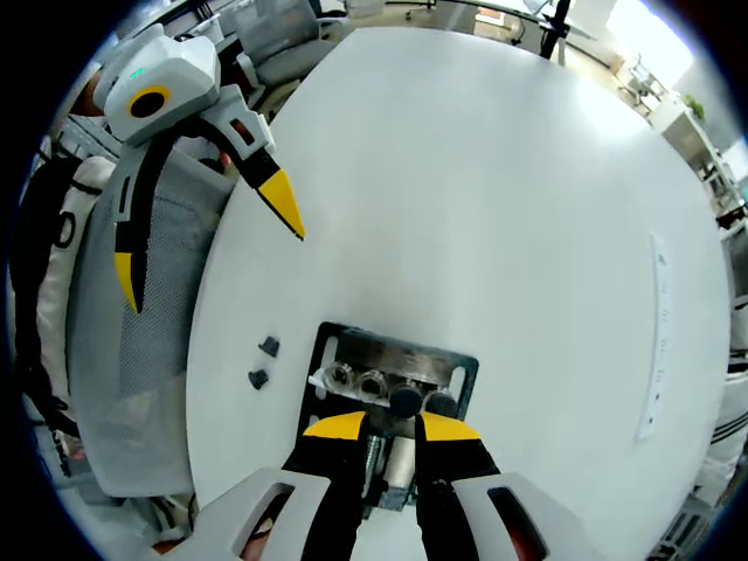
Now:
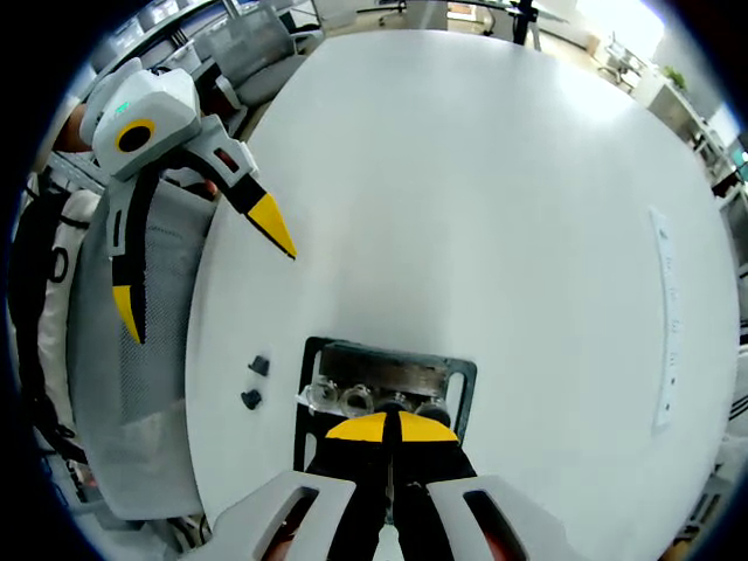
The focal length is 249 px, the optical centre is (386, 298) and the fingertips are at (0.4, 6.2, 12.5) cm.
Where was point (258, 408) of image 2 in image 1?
[264, 388]
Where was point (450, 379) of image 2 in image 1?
[453, 371]
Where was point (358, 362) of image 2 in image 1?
[371, 349]
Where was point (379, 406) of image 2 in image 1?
[394, 392]
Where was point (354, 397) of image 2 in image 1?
[368, 382]
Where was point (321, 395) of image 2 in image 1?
[335, 378]
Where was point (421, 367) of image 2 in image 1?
[431, 358]
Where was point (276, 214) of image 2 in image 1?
[288, 192]
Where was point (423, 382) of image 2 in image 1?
[432, 372]
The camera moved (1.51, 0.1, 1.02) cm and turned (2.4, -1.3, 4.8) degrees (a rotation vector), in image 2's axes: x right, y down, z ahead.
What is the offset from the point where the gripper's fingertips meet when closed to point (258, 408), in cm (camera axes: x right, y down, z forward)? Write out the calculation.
Match in image 1: (264, 388)
Lens distortion: too large to triangulate
Depth ~ 19.5 cm
Right of the camera ~ -11.9 cm
Down from the camera ~ 10.3 cm
Offset = (right, down, depth) - fingertips = (-11.9, 10.3, 19.5) - (0.4, 6.2, 12.5) = (-12.3, 4.1, 7.0) cm
Between the fingers? no
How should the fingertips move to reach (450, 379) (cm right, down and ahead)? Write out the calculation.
Match in image 1: (453, 371)
Lens distortion: small
Corrected for the turn = (453, 371) rotated by (-2.4, 1.3, -4.8) degrees = (466, 377)
Shift in x = 466 - 450 = 16 px
Pixels from centre = 466 - 386 = 80 px
Depth = (focal length * move right - pixels from centre * move ahead) / shift = (249 * 1.51 - 80 * 1.02) / 16 = (375.99 - 81.6) / 16 = 294.39 / 16 = 18.4 cm
Right of the camera ~ 5.1 cm
Down from the camera ~ 6.4 cm
Offset = (right, down, depth) - fingertips = (5.1, 6.4, 18.4) - (0.4, 6.2, 12.5) = (4.7, 0.2, 5.9) cm
Between the fingers? no
